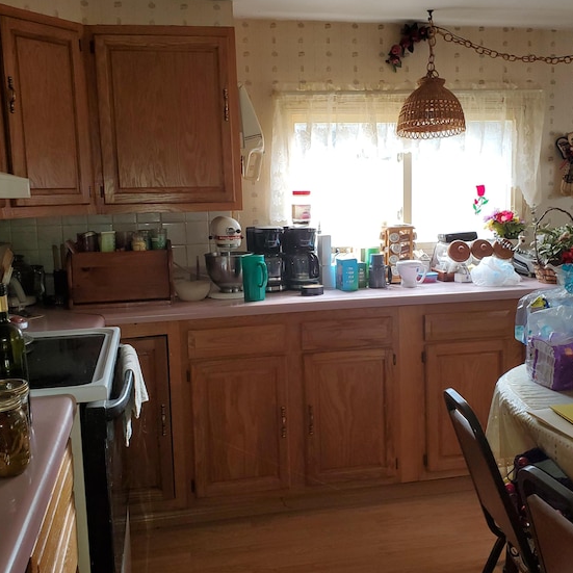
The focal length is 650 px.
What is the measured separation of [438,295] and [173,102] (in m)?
1.38

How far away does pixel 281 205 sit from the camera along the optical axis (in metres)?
3.23

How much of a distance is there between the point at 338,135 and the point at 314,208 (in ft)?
1.27

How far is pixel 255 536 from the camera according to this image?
260cm

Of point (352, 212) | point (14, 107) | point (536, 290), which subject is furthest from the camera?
point (352, 212)

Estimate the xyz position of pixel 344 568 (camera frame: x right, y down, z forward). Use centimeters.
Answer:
(21, 102, 233)

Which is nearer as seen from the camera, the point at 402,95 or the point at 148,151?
the point at 148,151

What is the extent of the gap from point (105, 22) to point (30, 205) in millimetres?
913

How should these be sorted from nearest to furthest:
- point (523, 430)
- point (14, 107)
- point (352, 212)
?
1. point (523, 430)
2. point (14, 107)
3. point (352, 212)

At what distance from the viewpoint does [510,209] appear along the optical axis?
3.50m

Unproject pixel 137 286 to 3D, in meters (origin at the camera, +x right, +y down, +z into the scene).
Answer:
(-0.62, 0.00, 2.70)

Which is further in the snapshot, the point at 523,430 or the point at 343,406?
the point at 343,406

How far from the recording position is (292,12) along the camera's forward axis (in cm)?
306

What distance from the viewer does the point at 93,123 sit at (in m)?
2.68

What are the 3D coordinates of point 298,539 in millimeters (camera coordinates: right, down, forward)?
(50, 1003, 2552)

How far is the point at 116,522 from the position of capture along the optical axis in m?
1.72

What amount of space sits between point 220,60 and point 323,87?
69 cm

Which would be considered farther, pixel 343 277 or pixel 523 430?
pixel 343 277

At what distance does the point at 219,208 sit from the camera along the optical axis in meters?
2.81

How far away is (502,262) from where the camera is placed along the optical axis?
302 cm

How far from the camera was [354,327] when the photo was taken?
274 centimetres

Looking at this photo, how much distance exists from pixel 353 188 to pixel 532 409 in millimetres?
1924

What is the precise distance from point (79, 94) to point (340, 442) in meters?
1.79
